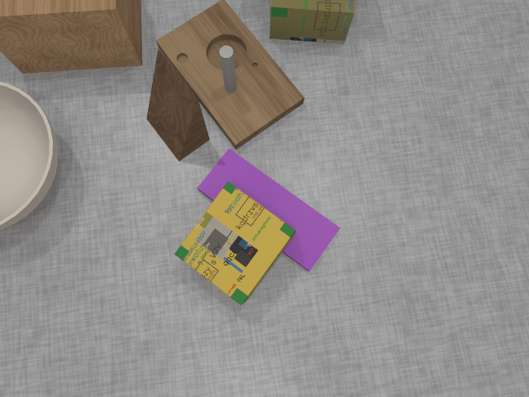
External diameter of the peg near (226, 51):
0.012 meters
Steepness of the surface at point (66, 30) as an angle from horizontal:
90°
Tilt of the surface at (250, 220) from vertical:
81°
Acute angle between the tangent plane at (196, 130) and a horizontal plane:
90°
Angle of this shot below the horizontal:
76°
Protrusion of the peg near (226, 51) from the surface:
0.067 meters
